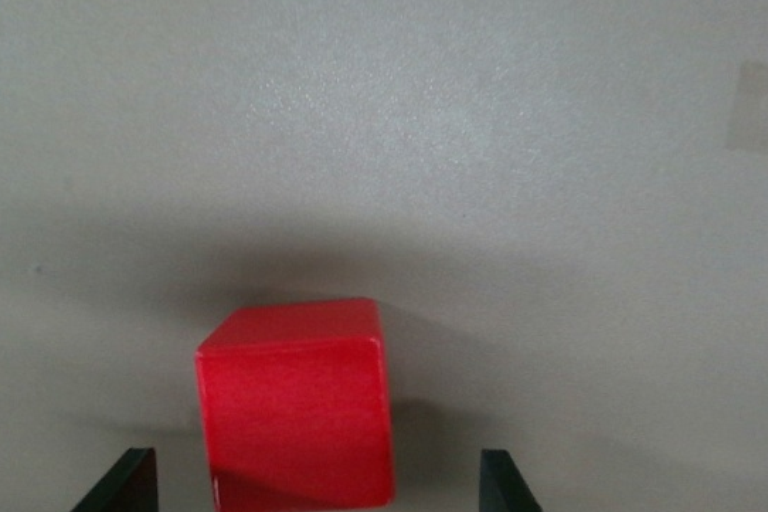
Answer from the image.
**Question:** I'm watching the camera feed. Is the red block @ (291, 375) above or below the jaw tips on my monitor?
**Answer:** above

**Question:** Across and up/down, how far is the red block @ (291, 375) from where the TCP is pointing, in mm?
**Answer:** left 5 mm and up 36 mm

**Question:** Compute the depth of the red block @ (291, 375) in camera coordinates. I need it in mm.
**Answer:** 132 mm

